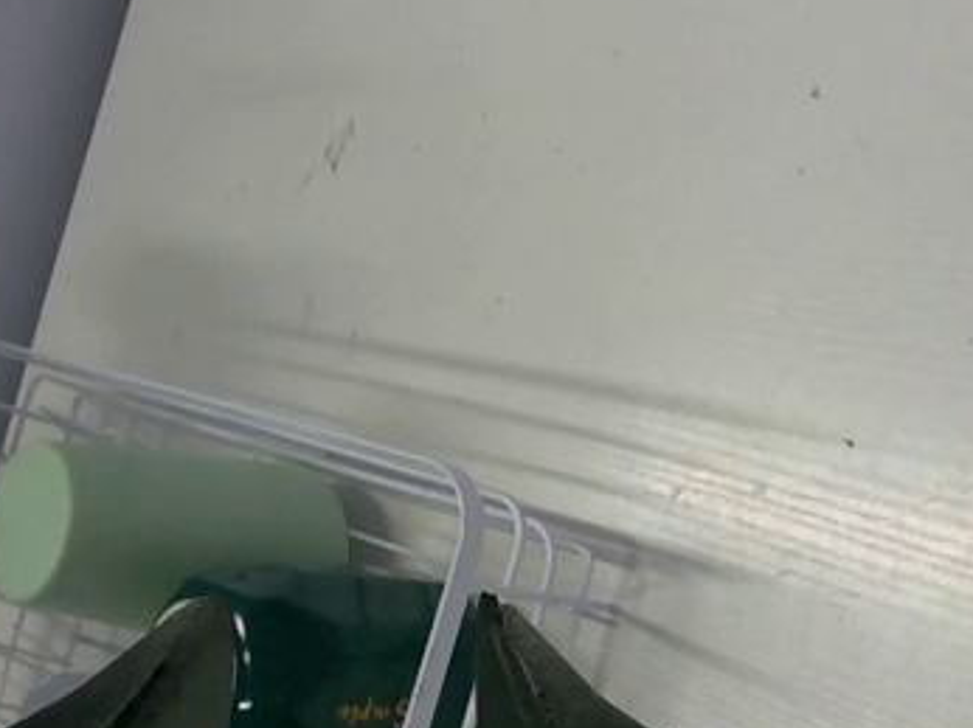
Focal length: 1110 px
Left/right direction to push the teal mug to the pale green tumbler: left.
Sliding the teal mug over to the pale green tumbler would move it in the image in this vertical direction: up.
